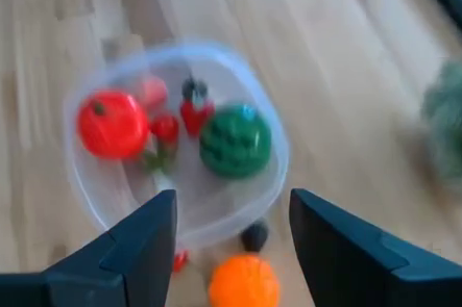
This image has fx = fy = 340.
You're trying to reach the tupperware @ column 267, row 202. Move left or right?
To reach the tupperware @ column 267, row 202, the hand has to go right.
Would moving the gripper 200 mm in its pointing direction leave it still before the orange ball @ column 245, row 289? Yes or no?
No
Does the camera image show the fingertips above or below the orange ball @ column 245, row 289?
In the camera image, the fingertips are above the orange ball @ column 245, row 289.
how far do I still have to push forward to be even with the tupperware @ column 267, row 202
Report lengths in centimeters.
Counting only the direction the gripper points, the tupperware @ column 267, row 202 is ahead of the jaw tips by 17.0 cm.
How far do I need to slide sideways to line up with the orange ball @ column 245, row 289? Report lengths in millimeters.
The left/right displacement of the orange ball @ column 245, row 289 relative to the tool tip is 18 mm right.
